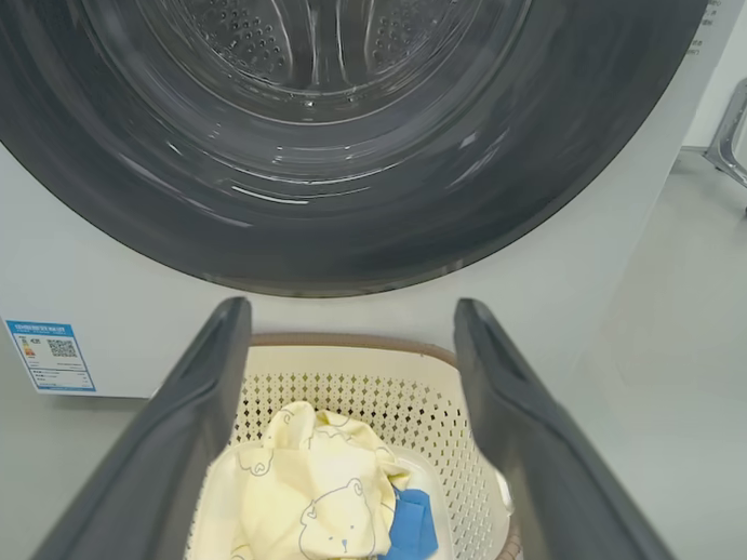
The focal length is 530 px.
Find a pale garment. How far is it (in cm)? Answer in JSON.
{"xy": [323, 471], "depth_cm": 42.6}
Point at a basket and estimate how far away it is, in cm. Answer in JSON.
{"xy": [381, 380], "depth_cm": 53.5}
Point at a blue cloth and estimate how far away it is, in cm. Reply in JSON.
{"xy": [410, 533], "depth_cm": 46.9}
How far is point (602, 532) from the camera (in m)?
0.06
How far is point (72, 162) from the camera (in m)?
0.38
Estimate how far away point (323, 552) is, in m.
0.39
